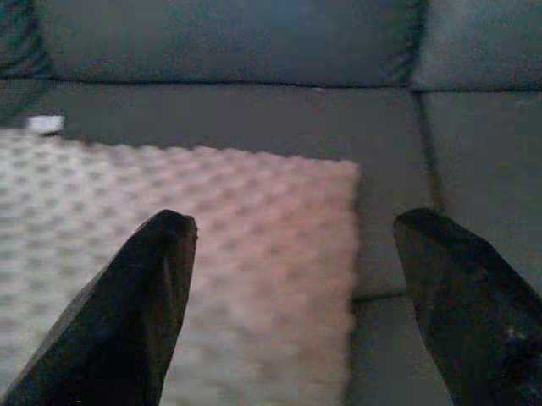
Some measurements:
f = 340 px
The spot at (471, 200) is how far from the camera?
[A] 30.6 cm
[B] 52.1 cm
A
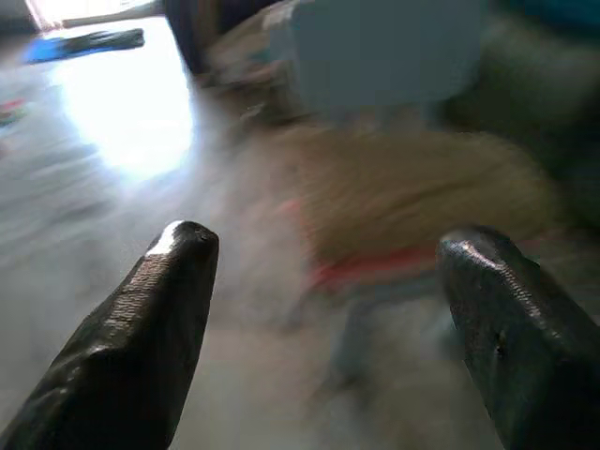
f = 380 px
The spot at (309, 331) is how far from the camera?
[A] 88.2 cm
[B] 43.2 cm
A
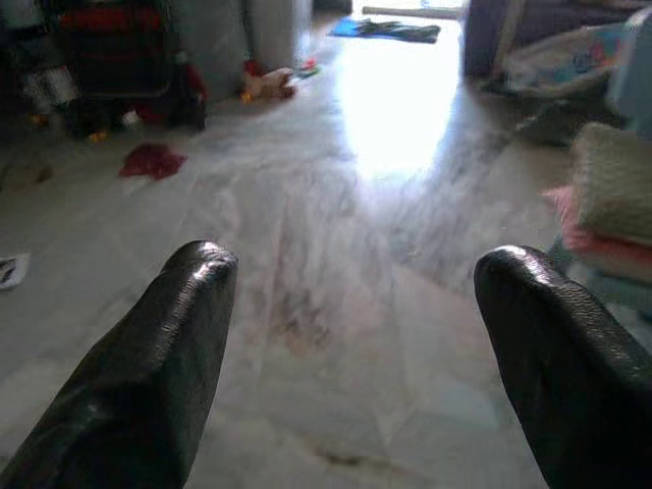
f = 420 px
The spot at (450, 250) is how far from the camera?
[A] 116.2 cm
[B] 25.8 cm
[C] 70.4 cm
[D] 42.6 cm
A
